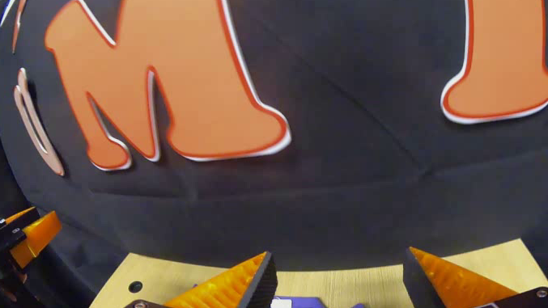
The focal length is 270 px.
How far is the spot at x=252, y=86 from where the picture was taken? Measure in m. roughly 0.232 meters
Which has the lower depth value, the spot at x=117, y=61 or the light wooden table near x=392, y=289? the spot at x=117, y=61
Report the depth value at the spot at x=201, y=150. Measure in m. roughly 0.295 meters
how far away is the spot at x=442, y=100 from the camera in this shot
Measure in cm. roughly 20.5 centimeters
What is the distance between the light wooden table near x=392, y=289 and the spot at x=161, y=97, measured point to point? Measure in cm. roughly 53.2 centimeters
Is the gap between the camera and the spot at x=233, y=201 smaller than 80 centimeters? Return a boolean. true
